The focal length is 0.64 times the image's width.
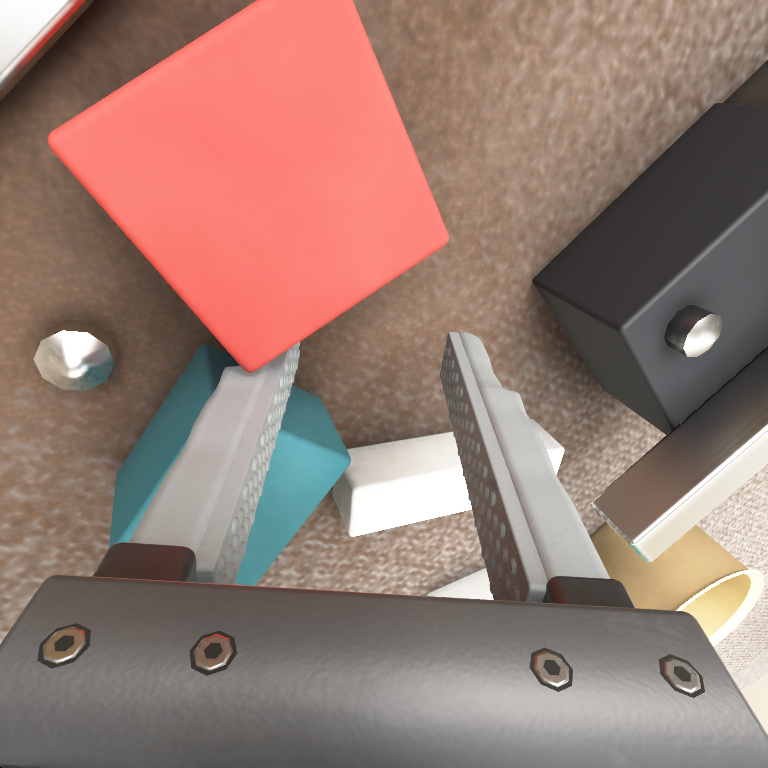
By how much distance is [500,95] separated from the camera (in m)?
0.160

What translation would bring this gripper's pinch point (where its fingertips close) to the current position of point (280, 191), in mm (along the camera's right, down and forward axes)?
(-17, -27, -65)

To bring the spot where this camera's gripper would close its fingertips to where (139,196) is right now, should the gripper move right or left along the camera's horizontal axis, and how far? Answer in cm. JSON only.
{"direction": "left", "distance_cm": 4.2}

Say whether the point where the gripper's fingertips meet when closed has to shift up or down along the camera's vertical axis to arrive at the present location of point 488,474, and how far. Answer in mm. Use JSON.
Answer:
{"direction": "down", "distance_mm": 32}

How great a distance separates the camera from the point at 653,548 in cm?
19.4

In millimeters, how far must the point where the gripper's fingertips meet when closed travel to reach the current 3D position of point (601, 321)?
78

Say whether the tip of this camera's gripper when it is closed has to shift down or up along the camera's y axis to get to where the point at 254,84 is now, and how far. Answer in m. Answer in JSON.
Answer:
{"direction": "up", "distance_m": 0.042}

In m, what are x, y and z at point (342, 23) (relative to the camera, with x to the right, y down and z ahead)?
(-0.008, -0.066, 0.092)

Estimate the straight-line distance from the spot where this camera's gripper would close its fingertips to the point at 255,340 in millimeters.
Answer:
57

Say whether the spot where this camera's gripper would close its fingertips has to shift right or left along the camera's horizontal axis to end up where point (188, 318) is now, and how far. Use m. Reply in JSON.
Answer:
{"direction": "left", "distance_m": 0.058}

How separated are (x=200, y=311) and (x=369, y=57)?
6.1 cm

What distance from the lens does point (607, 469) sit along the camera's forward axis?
290 millimetres

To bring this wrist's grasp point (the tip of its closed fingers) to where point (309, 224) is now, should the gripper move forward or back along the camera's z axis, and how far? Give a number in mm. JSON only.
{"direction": "back", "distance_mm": 60}

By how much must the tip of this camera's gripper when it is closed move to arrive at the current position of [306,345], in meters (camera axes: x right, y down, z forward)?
(-0.024, -0.001, 0.011)

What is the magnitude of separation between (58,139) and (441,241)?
0.258 ft

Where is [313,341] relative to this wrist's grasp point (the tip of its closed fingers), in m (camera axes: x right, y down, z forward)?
(-0.021, -0.003, 0.012)

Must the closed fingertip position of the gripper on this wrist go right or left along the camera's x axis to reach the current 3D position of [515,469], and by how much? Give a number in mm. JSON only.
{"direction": "right", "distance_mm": 31}

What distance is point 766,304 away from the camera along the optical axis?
182 millimetres

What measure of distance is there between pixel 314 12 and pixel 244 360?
70mm

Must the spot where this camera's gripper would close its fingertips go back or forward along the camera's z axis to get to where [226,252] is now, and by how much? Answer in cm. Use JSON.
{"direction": "back", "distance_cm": 6.3}
